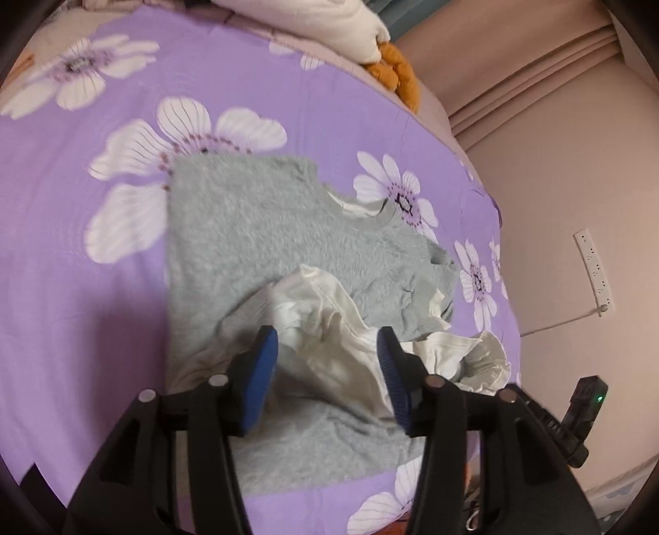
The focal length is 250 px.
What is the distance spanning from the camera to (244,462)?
12.5 centimetres

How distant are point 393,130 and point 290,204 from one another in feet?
1.32

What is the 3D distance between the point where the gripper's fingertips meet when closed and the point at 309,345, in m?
0.04

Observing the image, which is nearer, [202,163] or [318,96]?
[202,163]

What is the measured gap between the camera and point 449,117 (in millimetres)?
1222

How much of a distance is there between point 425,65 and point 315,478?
1538mm

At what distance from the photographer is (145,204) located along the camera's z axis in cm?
15.5

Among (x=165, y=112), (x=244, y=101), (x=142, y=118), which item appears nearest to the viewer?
(x=142, y=118)

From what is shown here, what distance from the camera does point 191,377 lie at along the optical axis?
12.7 cm

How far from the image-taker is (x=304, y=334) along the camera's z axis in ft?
0.56

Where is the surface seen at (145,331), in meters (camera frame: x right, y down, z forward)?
(-0.119, 0.040, 0.128)

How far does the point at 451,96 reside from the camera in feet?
3.57

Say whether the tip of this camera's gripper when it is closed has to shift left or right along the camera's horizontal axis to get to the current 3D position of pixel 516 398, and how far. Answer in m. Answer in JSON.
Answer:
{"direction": "right", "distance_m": 0.065}

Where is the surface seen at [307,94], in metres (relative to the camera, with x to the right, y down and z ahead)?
(-0.041, -0.319, 0.382)

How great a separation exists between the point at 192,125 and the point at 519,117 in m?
1.85

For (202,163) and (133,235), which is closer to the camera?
(133,235)

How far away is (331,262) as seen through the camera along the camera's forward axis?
0.23m

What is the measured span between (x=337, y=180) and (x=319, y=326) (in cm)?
23.1

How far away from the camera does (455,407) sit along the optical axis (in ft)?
0.20

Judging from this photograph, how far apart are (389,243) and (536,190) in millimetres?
1371

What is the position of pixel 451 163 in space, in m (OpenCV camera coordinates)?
(0.339, -0.295, 0.607)

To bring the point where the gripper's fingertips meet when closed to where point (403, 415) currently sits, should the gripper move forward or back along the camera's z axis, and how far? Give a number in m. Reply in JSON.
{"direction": "back", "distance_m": 0.058}

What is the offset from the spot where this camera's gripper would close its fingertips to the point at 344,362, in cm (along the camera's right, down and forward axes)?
(0.9, 2.7, 2.8)

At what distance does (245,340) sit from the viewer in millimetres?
152

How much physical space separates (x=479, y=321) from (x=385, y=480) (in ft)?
1.32

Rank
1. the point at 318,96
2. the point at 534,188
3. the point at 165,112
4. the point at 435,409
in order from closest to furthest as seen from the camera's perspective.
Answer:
the point at 435,409, the point at 165,112, the point at 318,96, the point at 534,188

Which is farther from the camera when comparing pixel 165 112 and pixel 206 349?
pixel 165 112
